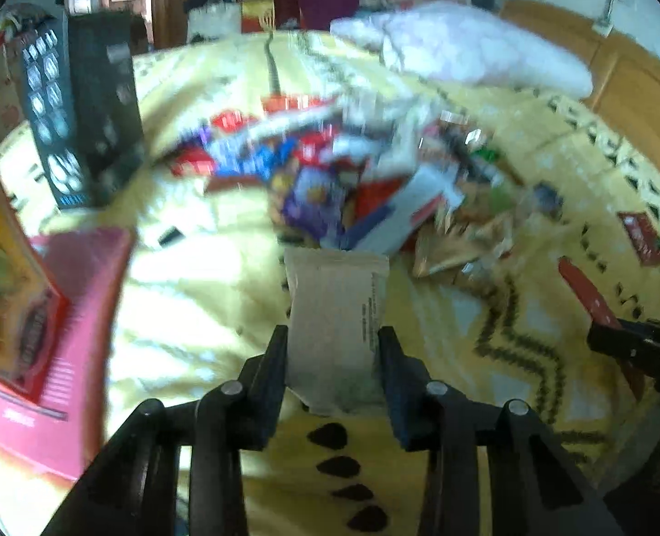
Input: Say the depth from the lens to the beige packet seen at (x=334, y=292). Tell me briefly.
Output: 12 cm or so.
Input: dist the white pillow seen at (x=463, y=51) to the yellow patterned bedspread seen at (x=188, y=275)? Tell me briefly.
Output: Estimated: 80 cm.
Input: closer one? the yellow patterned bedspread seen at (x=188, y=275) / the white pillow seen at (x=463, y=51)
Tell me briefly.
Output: That would be the yellow patterned bedspread.
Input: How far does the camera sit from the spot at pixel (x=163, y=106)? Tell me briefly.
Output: Approximately 35 cm.
